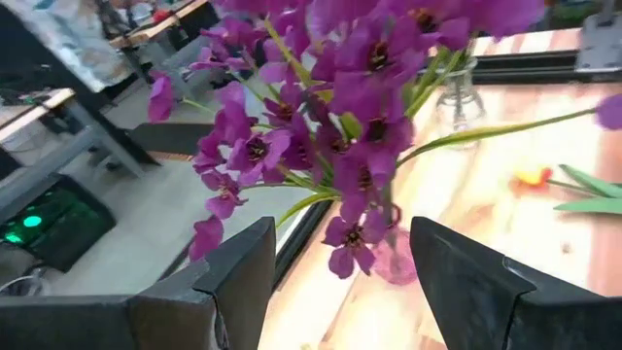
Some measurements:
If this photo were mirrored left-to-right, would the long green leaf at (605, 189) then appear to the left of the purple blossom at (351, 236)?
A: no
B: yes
B
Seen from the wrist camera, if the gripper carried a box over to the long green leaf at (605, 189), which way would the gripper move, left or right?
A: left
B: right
B
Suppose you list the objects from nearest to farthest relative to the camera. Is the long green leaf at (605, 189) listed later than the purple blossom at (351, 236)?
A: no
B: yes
B
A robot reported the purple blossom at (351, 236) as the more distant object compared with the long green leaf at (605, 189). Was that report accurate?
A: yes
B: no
B
